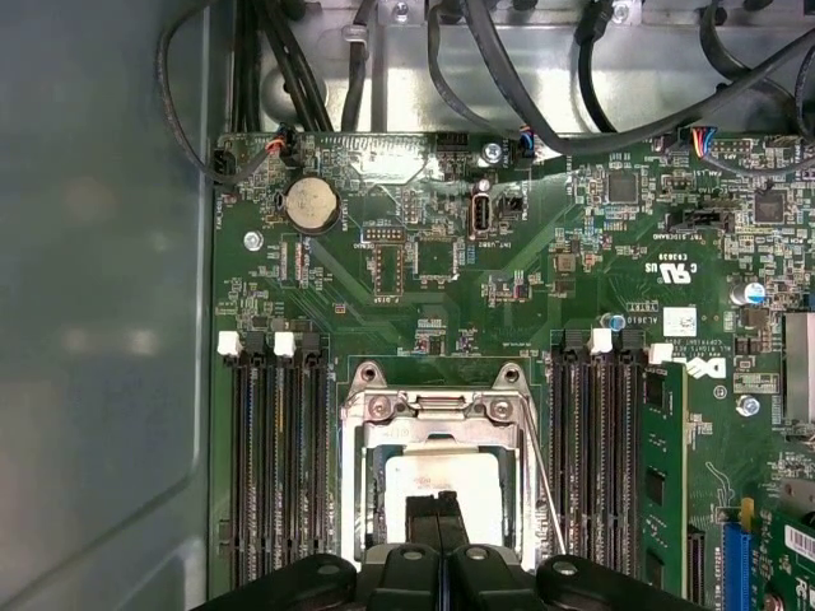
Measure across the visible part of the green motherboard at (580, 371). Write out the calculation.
Physical size ≈ 22.4 cm
Edge pixels: (213, 363), (785, 376)
Size in pixels = √((785 - 213)² + (376 - 363)²) = 572 px
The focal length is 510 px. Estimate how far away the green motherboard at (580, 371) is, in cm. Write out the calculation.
Depth = focal length · physical size / size in pixels = 510 · 22.4 / 572 = 20.0 cm
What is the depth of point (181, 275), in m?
0.18
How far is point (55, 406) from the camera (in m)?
0.12
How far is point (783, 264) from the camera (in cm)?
19.7
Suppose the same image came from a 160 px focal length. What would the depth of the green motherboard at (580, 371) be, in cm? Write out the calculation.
Depth = focal length · physical size / size in pixels = 160 · 22.4 / 572 = 6.3 cm
